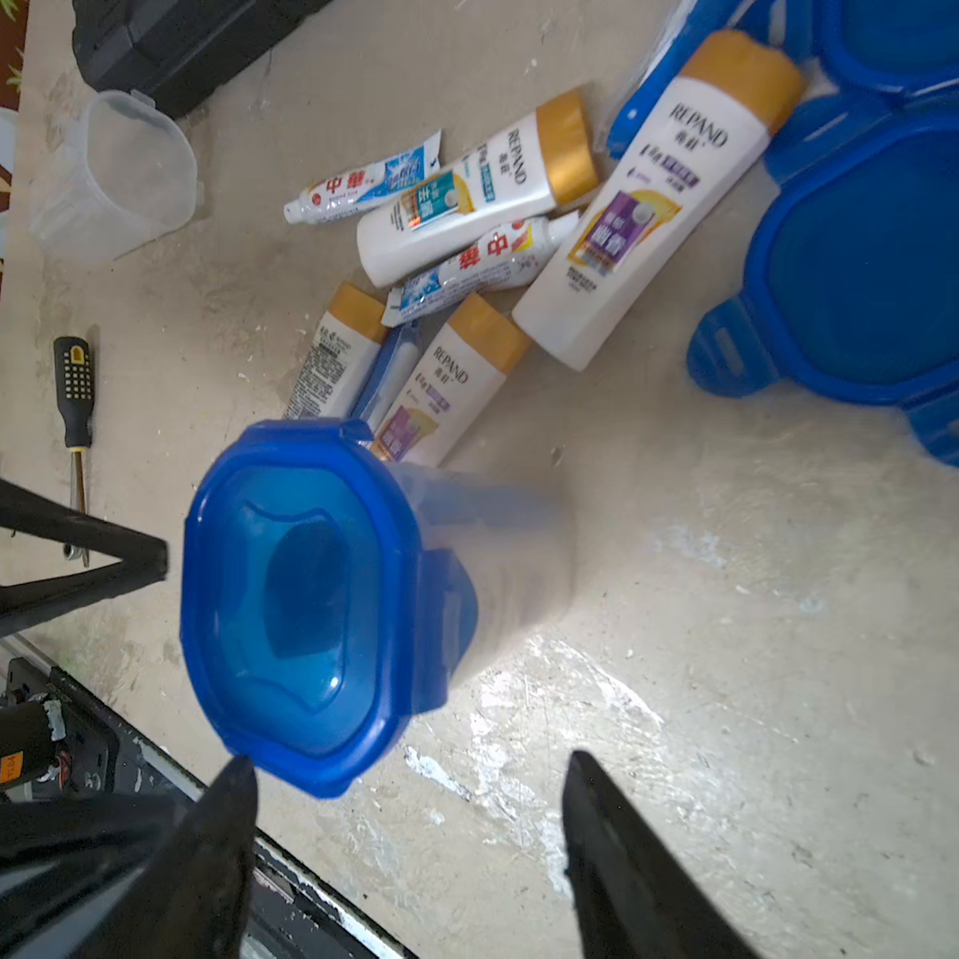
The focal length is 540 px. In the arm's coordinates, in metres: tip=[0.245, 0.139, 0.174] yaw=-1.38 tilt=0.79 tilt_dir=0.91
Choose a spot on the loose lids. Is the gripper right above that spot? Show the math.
Loose lids: at (913, 258)
Going straight down, the gripper lands at: (620, 641)
Gap right in the image ~ 0.098 m
Gap up in the image ~ 0.126 m
Image right, in the arm's axes = (cos(yaw), sin(yaw)) = (cos(-1.38), sin(-1.38)) = (0.190, -0.982)
Image up, in the arm's axes = (-sin(yaw), cos(yaw)) = (0.982, 0.190)
Move = gap right * image right + gap up * image up = 0.098 * (0.190, -0.982) + 0.126 * (0.982, 0.190) = (0.142, -0.072) m
New position = tip + move = (0.245, 0.139) + (0.142, -0.072) = (0.387, 0.067) m
Length of the move = sqrt(0.142**2 + (-0.072)**2) = 0.159 m
Lined up (within 0.02 m)? 0.159 >= 0.02, so no
